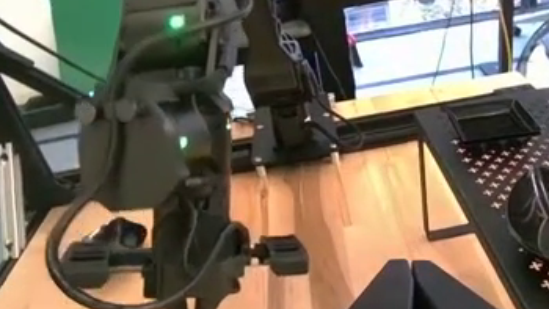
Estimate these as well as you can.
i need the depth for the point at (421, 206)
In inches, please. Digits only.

23.3

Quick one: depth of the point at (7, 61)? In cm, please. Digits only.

68.8

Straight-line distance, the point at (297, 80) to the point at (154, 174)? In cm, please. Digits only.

40.2

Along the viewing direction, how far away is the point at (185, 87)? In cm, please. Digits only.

36.8

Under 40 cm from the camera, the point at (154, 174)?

yes

